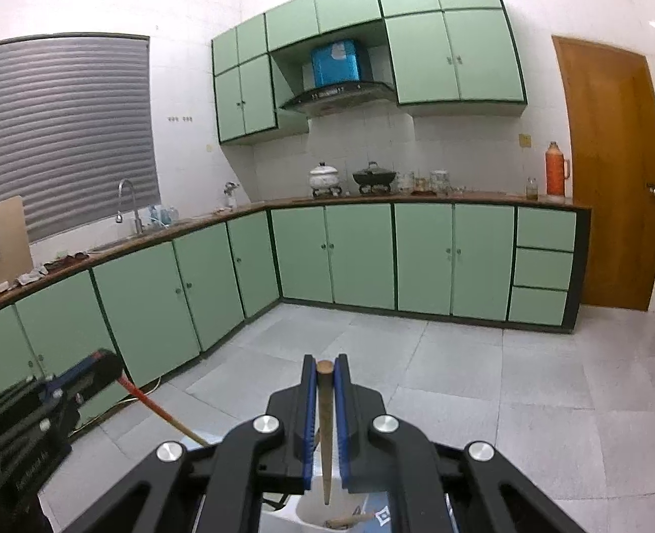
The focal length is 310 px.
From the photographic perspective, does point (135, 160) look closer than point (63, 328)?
No

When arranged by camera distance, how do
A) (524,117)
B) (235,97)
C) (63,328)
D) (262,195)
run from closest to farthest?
1. (63,328)
2. (524,117)
3. (235,97)
4. (262,195)

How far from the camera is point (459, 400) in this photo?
1.167 meters

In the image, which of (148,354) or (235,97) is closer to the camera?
(148,354)

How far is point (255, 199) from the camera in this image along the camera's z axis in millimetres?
2849

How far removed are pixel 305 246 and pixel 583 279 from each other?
6.046 feet

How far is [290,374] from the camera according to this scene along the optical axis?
59.64 inches

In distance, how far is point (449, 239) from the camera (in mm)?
1684

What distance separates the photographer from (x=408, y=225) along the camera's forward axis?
70.18 inches

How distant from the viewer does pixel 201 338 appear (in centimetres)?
169.0

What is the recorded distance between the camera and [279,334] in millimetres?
1947

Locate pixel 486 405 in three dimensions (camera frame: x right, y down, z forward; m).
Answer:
(0.686, 0.582, 1.104)

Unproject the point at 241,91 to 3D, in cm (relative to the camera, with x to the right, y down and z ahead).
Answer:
(-67.5, -142.0, 213.6)

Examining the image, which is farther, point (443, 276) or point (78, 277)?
point (443, 276)

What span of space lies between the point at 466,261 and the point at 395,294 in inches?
20.37

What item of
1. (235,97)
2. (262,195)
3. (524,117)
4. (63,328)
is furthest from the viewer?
(262,195)

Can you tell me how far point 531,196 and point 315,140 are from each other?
1736 millimetres

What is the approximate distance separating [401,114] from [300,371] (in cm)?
188.5

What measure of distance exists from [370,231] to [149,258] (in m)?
1.295

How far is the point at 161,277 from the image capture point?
145.9 cm

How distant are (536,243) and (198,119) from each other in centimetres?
256.5

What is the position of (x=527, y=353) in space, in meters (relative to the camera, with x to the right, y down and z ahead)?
(1.089, 0.452, 1.374)

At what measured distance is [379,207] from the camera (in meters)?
1.838
